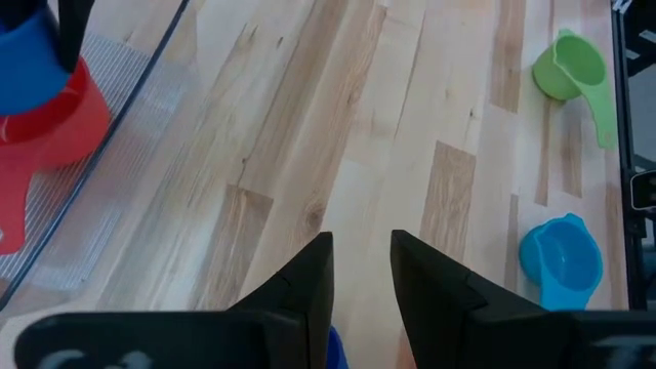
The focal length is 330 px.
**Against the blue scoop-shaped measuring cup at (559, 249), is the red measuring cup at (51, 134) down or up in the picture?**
up

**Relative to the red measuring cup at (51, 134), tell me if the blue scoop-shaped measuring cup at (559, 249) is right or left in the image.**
right

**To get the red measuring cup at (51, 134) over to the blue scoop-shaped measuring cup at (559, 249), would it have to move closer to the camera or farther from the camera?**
farther

